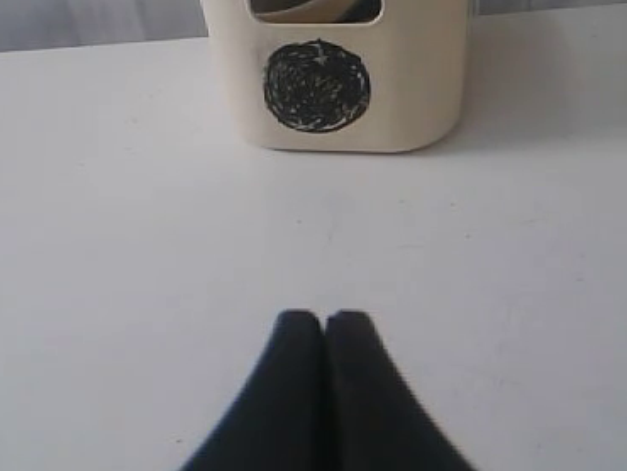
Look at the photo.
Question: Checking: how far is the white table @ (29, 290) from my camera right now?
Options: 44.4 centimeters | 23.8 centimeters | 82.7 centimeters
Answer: 44.4 centimeters

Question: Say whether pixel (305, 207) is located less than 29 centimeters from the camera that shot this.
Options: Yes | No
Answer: No

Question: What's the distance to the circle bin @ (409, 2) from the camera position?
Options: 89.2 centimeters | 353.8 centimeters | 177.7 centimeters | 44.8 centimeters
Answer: 44.8 centimeters

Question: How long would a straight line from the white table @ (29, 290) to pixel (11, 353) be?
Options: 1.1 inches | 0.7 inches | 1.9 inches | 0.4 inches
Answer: 1.9 inches

